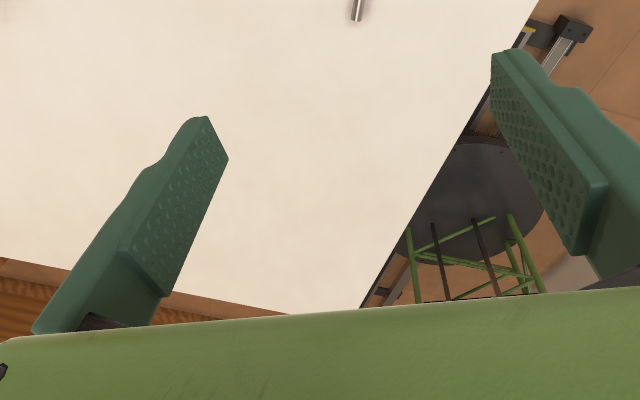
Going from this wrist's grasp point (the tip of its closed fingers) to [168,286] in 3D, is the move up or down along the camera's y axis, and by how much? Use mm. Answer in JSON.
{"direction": "down", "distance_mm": 58}

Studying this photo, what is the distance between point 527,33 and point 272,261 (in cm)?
92.2

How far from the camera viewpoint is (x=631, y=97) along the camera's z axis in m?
1.108

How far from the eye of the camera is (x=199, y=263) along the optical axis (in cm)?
57.9

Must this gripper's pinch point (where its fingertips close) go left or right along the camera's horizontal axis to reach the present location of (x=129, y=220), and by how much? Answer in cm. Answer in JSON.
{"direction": "left", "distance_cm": 6.1}

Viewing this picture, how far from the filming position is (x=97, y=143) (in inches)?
17.34

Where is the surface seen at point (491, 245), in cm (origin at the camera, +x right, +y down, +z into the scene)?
(54.7, 14.5, 119.1)

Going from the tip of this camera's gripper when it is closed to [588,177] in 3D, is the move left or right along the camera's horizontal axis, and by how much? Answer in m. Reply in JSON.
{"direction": "right", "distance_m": 0.044}

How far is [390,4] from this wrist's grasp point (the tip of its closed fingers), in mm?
230

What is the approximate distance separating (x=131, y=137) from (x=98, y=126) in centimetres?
3.7

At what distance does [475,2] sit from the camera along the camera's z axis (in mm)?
315

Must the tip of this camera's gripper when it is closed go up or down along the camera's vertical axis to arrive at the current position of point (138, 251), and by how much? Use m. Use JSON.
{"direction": "down", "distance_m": 0.047}

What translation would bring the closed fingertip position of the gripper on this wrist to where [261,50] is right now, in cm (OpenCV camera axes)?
(-6.5, -10.9, 21.3)

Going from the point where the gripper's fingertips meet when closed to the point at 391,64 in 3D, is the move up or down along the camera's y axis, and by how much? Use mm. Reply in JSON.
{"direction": "up", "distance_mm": 96}

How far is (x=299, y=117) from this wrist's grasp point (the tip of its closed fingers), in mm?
264

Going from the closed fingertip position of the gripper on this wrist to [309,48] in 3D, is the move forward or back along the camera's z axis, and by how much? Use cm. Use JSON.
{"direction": "forward", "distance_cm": 20.8}

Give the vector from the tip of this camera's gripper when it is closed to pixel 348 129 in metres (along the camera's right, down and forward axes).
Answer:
(0.022, -0.043, 0.262)

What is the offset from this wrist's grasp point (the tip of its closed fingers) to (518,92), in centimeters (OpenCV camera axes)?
(4.6, 0.3, -3.9)

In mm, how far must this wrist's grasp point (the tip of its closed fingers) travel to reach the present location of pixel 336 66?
238

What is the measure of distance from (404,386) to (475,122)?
1.252m
